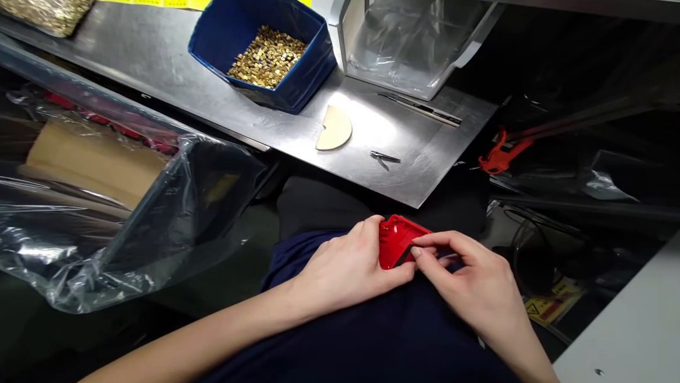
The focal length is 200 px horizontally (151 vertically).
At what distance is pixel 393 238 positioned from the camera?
0.290 metres

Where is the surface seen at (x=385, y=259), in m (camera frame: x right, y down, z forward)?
(0.067, 0.130, 0.281)

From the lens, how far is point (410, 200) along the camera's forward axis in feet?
1.175

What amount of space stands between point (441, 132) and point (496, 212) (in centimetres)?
81.1

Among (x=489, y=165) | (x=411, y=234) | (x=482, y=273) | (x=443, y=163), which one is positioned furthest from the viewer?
(x=489, y=165)

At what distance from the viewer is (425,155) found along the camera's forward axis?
350 mm

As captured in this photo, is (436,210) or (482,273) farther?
(436,210)

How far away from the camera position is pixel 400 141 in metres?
0.355

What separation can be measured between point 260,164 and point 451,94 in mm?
411

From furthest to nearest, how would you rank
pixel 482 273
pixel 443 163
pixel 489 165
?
pixel 489 165, pixel 443 163, pixel 482 273

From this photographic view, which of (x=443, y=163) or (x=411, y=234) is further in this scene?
(x=443, y=163)

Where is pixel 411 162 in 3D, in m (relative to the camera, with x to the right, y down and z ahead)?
(0.133, -0.070, 0.355)

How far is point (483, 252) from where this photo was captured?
173 mm

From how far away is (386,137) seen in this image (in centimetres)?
36.0

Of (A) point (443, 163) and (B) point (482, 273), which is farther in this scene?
(A) point (443, 163)

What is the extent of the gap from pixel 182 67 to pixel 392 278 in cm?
56.8

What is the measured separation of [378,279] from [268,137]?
0.356 meters

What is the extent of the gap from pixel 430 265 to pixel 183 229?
358mm

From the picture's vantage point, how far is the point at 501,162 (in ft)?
1.291

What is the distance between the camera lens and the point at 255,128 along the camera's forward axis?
0.388 meters

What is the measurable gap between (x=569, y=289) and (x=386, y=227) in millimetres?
1397

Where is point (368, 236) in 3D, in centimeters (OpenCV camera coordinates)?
(3.5, 7.1, 23.4)

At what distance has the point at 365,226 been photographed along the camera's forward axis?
0.833 ft
